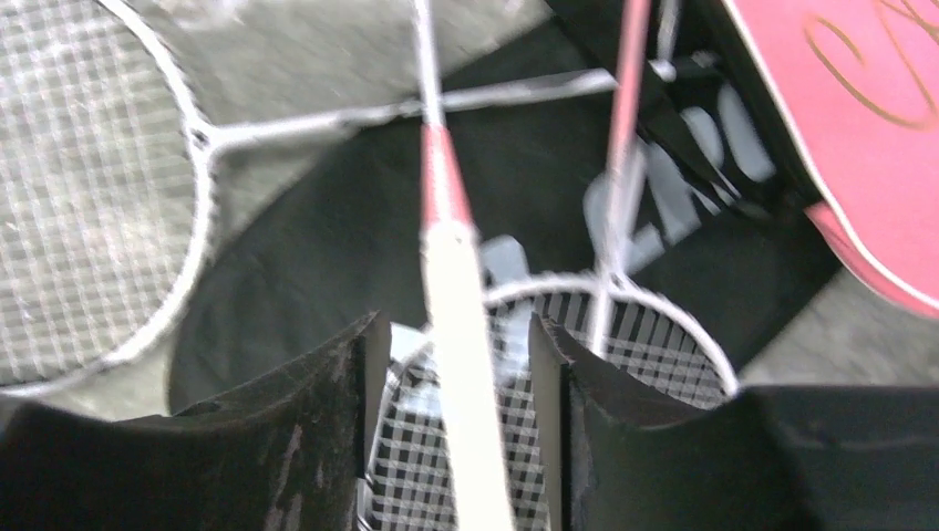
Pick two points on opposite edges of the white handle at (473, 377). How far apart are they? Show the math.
Physical size ≈ 2.4 cm
Opposite edges: (440, 382), (493, 375)
Apparent size = sqrt((493 - 440)^2 + (382 - 375)^2) = 53 px
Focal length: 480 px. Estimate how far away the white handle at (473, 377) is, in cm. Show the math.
Depth = focal length * physical size / apparent size = 480 * 2.4 / 53 = 21.7 cm
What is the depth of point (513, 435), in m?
0.251
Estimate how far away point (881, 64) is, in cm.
20.1
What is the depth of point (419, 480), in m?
0.246
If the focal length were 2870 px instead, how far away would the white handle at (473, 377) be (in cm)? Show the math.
Depth = focal length * physical size / apparent size = 2870 * 2.4 / 53 = 130.0 cm
